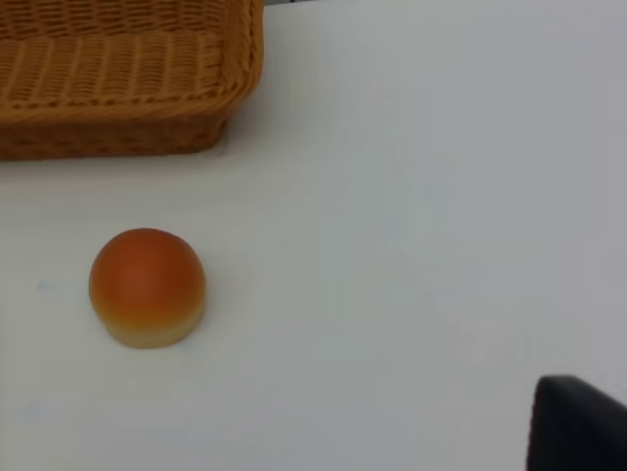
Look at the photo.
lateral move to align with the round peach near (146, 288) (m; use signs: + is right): -0.03
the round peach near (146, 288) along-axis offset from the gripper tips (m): 0.26
